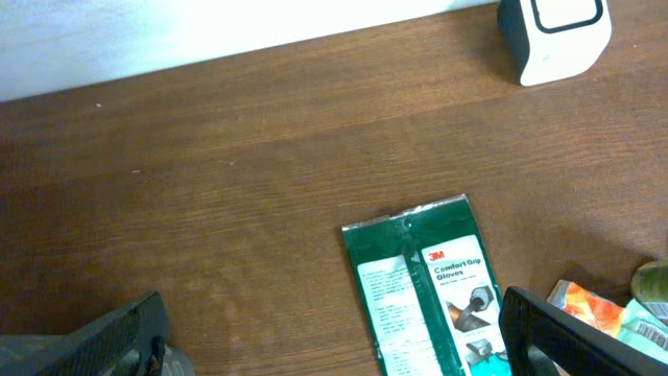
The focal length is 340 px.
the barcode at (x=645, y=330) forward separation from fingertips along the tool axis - 0.146 meters
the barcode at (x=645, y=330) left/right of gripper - Right
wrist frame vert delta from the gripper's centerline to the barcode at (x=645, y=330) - Down: 0.176 meters
